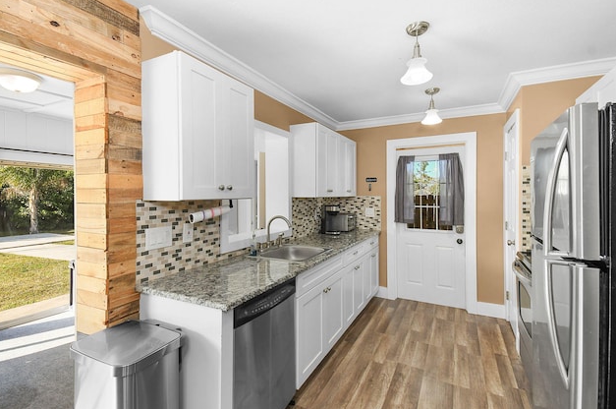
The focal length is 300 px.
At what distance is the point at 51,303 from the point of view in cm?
367

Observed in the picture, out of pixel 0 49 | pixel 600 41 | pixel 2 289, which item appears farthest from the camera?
pixel 2 289

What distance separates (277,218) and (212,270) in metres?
1.09

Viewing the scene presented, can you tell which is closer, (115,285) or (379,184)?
(115,285)

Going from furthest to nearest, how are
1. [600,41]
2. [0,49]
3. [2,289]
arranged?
[2,289] → [600,41] → [0,49]

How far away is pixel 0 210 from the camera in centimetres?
292

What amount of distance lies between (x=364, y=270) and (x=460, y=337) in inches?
44.9

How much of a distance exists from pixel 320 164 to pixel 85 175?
2104mm

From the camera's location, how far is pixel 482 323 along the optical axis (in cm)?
328

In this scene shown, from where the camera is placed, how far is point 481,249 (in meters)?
3.50

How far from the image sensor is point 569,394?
1.12 metres

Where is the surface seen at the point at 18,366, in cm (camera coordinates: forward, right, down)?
(257, -251, 140)

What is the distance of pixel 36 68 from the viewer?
147 centimetres

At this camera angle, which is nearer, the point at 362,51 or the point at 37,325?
the point at 362,51

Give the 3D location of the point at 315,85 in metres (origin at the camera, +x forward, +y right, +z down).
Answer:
(2.81, 0.07, -1.14)

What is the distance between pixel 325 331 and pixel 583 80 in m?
2.97

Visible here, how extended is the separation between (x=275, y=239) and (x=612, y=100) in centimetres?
260

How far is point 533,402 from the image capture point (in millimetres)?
1607

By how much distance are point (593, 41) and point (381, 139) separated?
2250mm

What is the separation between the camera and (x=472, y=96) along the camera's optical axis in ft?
10.3

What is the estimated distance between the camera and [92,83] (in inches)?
63.2

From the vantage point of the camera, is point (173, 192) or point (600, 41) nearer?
point (173, 192)

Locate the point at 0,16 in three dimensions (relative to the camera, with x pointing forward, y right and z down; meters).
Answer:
(1.19, -1.24, -0.76)
